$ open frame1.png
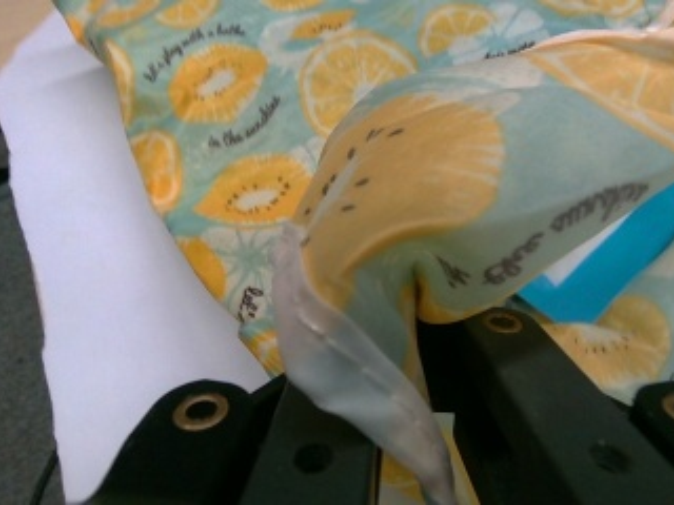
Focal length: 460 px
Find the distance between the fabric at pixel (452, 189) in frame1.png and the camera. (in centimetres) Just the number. 7
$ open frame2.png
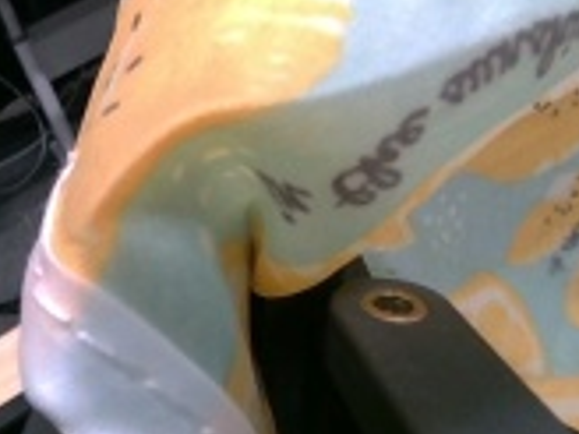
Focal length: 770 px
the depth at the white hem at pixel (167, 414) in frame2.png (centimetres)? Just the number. 6
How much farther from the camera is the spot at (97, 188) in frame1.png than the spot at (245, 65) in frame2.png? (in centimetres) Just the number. 17
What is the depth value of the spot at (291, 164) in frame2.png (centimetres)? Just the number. 7
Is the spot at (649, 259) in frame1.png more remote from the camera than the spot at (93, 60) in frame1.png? No
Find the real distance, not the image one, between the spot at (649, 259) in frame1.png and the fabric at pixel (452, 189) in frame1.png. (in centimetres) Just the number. 12
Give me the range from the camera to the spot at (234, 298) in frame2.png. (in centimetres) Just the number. 7
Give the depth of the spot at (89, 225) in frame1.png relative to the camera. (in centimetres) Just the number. 22
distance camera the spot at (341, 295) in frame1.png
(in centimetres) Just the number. 7
